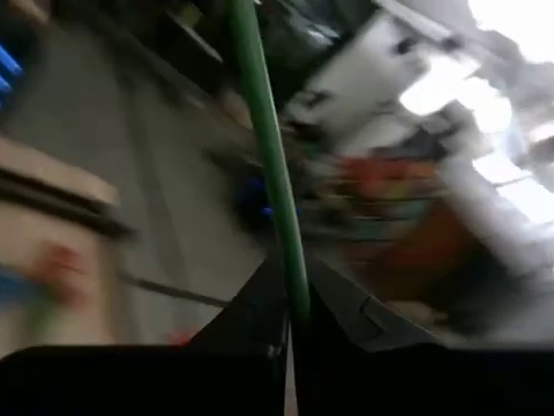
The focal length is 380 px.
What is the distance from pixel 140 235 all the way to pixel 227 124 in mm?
3528

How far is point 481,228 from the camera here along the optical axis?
3922 millimetres

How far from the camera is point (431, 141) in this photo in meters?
4.20

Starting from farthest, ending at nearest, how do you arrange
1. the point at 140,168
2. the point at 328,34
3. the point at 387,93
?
the point at 328,34 > the point at 387,93 > the point at 140,168

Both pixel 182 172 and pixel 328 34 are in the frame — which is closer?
pixel 182 172

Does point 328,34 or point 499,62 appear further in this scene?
point 328,34

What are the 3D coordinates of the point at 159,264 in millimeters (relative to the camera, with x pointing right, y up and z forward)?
(-726, -345, 2299)

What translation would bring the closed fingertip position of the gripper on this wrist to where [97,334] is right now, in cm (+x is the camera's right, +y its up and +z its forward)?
(-30.6, -19.4, 50.5)

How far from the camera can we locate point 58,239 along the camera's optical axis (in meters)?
0.69

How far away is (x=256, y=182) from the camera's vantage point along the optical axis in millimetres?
3781

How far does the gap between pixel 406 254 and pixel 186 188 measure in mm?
2516

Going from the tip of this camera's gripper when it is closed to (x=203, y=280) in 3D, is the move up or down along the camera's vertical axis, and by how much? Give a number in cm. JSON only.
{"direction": "down", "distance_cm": 47.0}

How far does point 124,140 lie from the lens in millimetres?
3058

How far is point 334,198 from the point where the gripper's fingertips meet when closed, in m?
3.62

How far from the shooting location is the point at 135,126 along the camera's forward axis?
3.42m

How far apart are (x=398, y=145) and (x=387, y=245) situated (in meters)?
1.15

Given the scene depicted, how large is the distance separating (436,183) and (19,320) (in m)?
4.19

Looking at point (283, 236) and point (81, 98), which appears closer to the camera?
point (283, 236)

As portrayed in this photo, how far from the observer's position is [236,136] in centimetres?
550.4

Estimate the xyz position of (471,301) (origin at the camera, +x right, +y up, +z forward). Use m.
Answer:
(1.971, -0.943, 3.878)

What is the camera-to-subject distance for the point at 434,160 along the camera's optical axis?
415.3 centimetres

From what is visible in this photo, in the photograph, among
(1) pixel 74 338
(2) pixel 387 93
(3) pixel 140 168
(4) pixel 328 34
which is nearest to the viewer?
(1) pixel 74 338

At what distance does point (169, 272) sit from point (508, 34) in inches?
118.36

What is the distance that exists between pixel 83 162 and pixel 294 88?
10.998ft

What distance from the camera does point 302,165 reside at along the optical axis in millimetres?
3752

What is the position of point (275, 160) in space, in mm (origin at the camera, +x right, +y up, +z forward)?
(0, 10, 79)

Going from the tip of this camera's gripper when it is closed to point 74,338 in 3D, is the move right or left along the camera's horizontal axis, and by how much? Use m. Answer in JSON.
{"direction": "left", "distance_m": 0.327}
